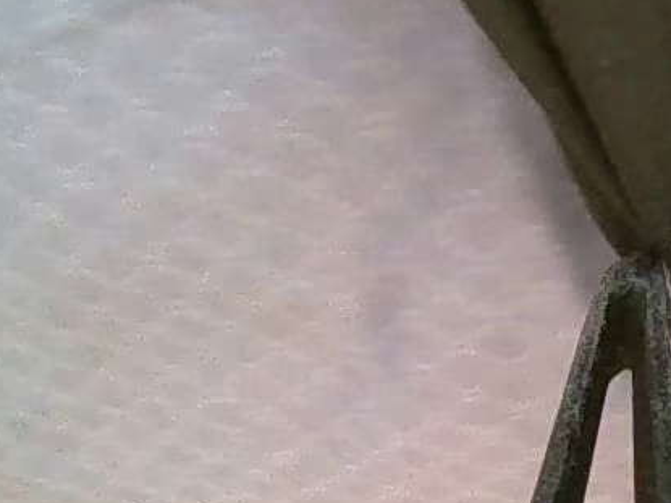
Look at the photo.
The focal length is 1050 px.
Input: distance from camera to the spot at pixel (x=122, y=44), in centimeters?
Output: approx. 14.3 centimeters
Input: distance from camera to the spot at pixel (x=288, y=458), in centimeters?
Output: approx. 17.4 centimeters
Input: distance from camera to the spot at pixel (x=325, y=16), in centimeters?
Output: approx. 13.3 centimeters
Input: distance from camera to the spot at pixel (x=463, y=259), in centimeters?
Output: approx. 14.4 centimeters
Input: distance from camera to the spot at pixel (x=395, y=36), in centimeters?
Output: approx. 13.2 centimeters
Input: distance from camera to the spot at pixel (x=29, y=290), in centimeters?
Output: approx. 16.9 centimeters
